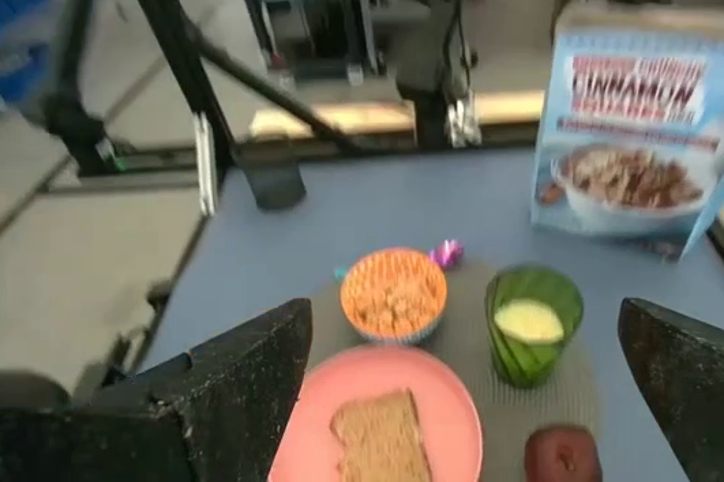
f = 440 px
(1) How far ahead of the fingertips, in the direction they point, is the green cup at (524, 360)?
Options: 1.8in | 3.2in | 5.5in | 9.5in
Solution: 9.5in
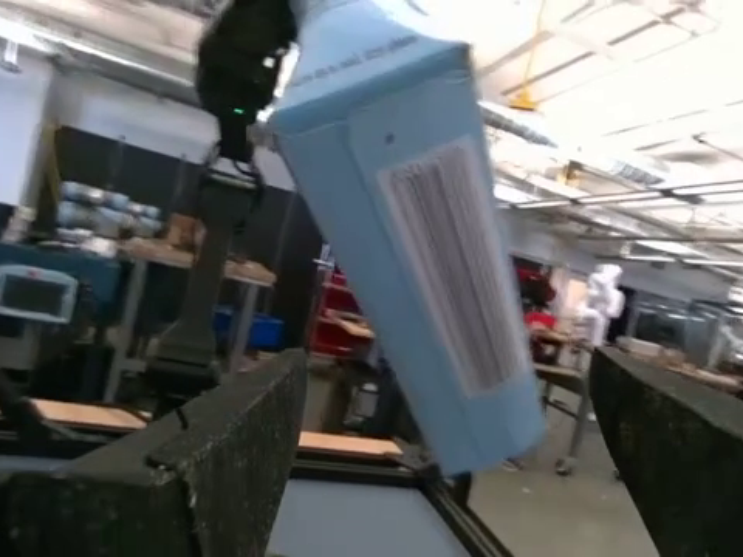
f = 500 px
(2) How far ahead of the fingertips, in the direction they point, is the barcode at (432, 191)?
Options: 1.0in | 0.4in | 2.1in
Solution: 2.1in
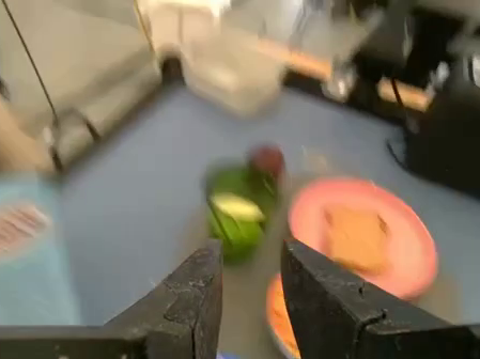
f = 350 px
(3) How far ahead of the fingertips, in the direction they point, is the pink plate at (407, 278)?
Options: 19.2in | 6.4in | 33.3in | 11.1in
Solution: 11.1in
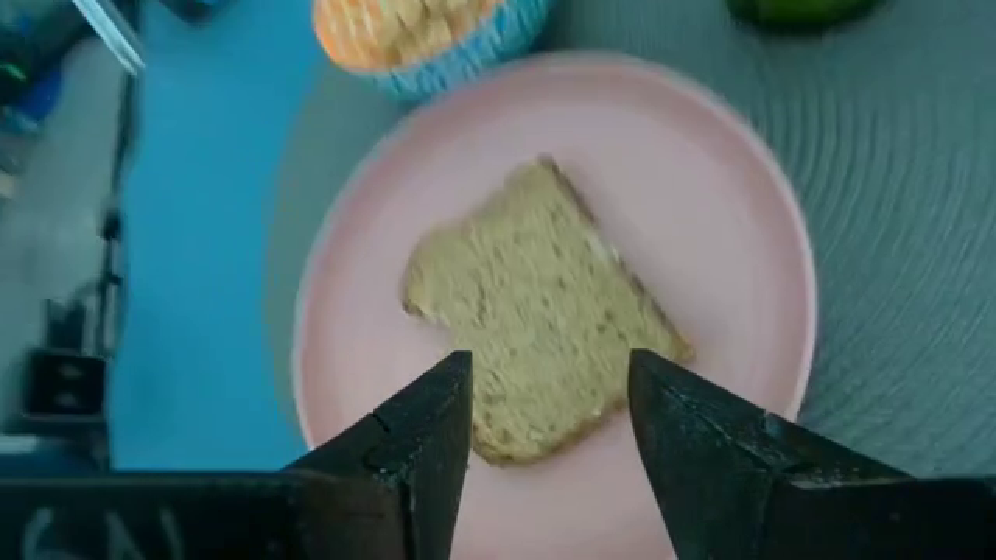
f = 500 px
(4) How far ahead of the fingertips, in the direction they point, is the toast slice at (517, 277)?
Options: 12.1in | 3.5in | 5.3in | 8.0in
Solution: 3.5in
